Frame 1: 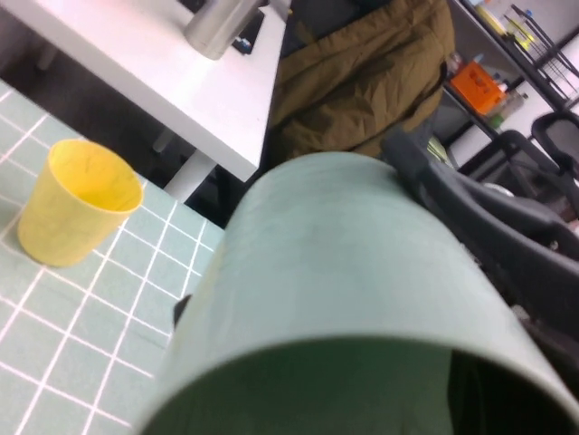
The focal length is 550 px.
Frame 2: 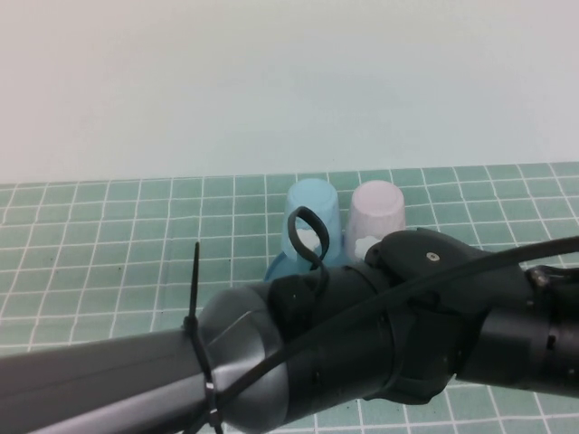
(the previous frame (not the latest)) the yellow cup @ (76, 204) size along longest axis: 10cm
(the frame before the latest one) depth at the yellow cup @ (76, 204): 39cm
